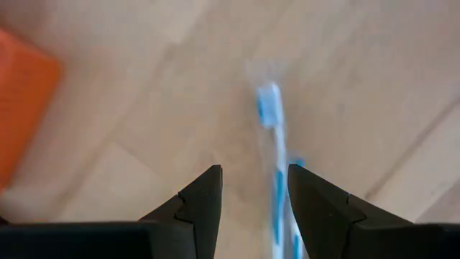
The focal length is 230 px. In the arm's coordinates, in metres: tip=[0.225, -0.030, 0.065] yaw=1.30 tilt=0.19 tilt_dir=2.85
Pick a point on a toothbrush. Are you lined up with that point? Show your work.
Toothbrush: pixel (270, 114)
Spot straight below the gripper: (244, 140)
Error right in the picture ≈ 0.019 m
Error up in the picture ≈ 0.020 m
Picture right, in the arm's axes = (cos(yaw), sin(yaw)) = (cos(1.30), sin(1.30)) = (0.267, 0.964)
Picture up, in the arm's axes = (-sin(yaw), cos(yaw)) = (-0.964, 0.267)
Move = error right * picture right + error up * picture up = 0.019 * (0.267, 0.964) + 0.020 * (-0.964, 0.267) = (-0.014, 0.024) m
Target = tip + move = (0.225, -0.030) + (-0.014, 0.024) = (0.211, -0.006) m
Length of the move = sqrt((-0.014)^2 + 0.024^2) = 0.028 m
Lined up (within 0.02 m)? 0.028 >= 0.02, so no
